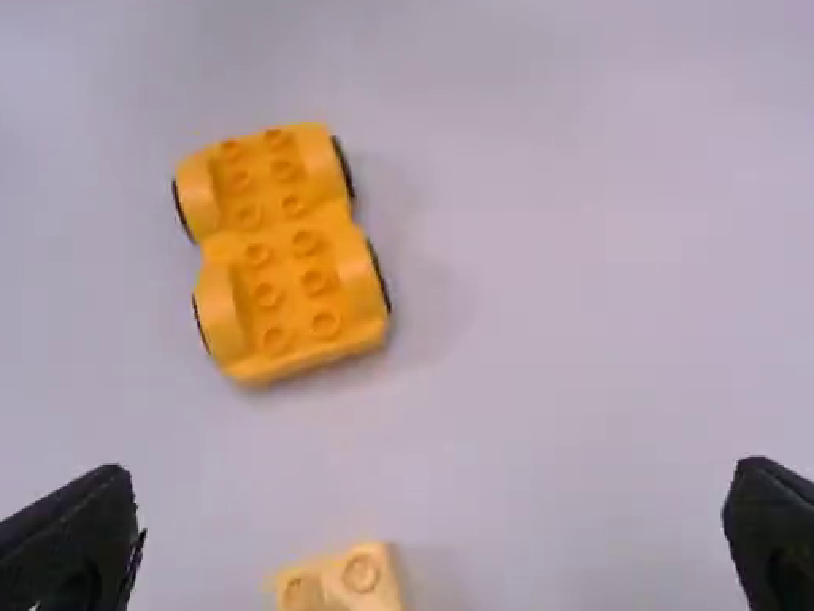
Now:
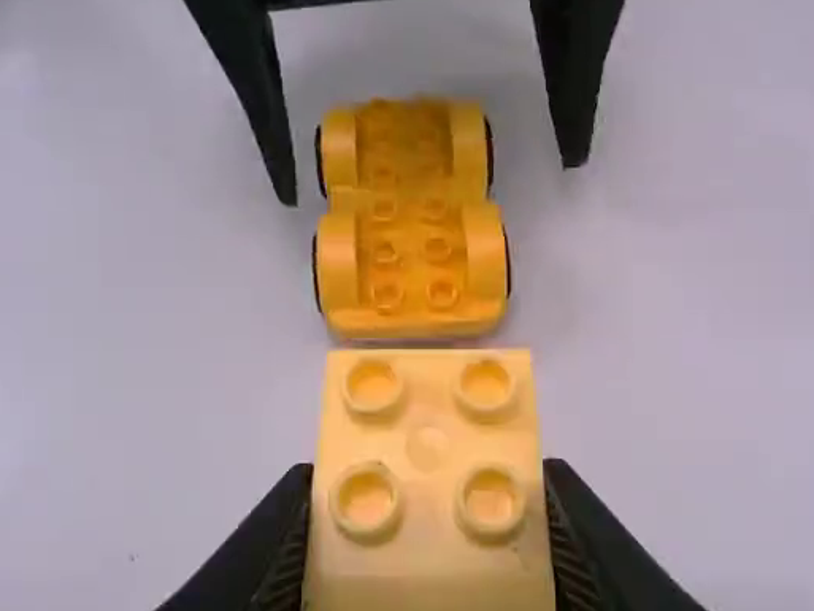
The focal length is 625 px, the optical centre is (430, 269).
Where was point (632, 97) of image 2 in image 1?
[473, 83]
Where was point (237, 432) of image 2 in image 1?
[160, 497]
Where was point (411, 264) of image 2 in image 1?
[291, 301]
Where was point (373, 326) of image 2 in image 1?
[267, 369]
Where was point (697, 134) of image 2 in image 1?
[537, 109]
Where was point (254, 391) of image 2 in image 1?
[168, 453]
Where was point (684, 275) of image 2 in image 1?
[545, 249]
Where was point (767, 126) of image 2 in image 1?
[598, 89]
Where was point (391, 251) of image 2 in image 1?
[269, 293]
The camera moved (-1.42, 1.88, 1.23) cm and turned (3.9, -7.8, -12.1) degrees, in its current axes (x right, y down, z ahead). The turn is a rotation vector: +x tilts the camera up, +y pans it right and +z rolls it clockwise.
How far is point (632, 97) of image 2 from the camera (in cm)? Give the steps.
In image 1: (473, 83)
Lens distortion: small
With the camera's turn undone = (473, 83) rotated by (-3.9, 7.8, 12.1) degrees = (592, 147)
Parallax in y = 147 - 97 = 50 px
Pixels from centre = 147 - 269 = -122 px
Depth = (focal length * move down - pixels from centre * move ahead) / parallax = (625 * 1.88 - (-122) * 1.23) / 50 = (1175 - (-150.06)) / 50 = 1325.06 / 50 = 26.5 cm
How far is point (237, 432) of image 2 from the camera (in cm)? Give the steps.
In image 1: (160, 497)
Lens distortion: small
With the camera's turn undone = (160, 497) rotated by (-3.9, 7.8, 12.1) degrees = (206, 481)
Parallax in y = 481 - 432 = 49 px
Pixels from centre = 481 - 269 = 212 px
Depth = (focal length * move down - pixels from centre * move ahead) / parallax = (625 * 1.88 - 212 * 1.23) / 49 = (1175 - 260.76) / 49 = 914.24 / 49 = 18.7 cm
